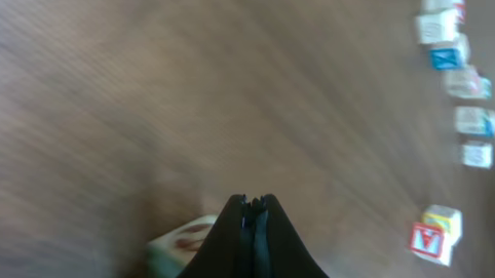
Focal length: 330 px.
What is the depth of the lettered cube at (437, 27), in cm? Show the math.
Actual size: about 3.0 cm
Edge pixels: (435, 13), (440, 42)
Apparent size = sqrt((440 - 435)^2 + (42 - 13)^2) = 29 px
Depth = focal length * actual size / apparent size = 330 * 3.0 / 29 = 34.1 cm
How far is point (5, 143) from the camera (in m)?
0.10
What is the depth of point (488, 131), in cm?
48.4
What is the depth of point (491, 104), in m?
0.52
